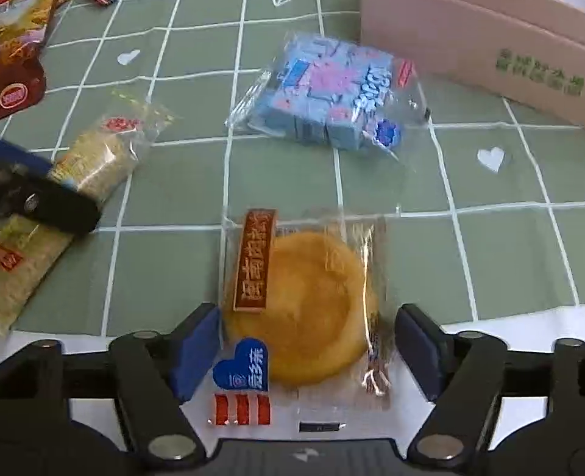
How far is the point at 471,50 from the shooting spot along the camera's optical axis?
20.5 centimetres

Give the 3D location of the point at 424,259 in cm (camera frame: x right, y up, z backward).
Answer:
(5.3, -0.9, -17.7)

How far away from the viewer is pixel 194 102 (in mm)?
228

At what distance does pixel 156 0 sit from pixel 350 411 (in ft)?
0.960

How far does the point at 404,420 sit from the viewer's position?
0.147m

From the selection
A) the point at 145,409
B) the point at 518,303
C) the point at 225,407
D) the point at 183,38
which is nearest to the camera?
the point at 145,409

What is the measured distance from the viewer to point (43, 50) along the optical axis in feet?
0.877

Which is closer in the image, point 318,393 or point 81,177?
point 318,393

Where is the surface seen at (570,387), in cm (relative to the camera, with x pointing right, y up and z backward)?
(4.8, -2.7, -6.6)

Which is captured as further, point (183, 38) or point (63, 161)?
point (183, 38)

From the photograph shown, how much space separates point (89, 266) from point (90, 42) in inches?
6.79

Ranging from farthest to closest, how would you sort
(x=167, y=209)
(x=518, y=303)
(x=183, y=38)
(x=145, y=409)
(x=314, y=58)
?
1. (x=183, y=38)
2. (x=314, y=58)
3. (x=167, y=209)
4. (x=518, y=303)
5. (x=145, y=409)

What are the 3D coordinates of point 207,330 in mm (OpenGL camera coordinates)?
(-22, -25, -117)

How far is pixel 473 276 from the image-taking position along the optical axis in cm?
17.3

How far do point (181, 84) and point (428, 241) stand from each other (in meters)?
0.156

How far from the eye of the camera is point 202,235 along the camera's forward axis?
189 mm

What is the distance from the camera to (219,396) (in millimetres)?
144

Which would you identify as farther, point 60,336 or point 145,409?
point 60,336

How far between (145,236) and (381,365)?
111 millimetres

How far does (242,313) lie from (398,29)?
0.171m

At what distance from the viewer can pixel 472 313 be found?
0.541ft

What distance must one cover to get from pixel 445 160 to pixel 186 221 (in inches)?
4.74

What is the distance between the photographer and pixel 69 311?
17.4 cm
